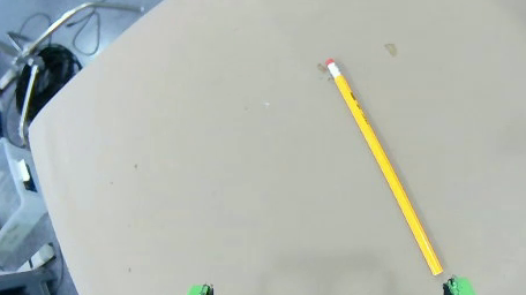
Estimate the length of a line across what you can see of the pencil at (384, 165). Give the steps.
Real size ≈ 18.5 cm
Edge pixels: (331, 59), (439, 273)
Apparent size = sqrt((439 - 331)^2 + (273 - 59)^2) = 240 px
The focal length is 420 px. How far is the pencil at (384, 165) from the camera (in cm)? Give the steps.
Depth = focal length * real size / apparent size = 420 * 18.5 / 240 = 32.4 cm
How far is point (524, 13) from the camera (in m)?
0.300
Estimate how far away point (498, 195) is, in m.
0.288
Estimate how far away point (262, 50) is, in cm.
34.9
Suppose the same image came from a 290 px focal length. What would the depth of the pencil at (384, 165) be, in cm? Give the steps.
Depth = focal length * real size / apparent size = 290 * 18.5 / 240 = 22.4 cm
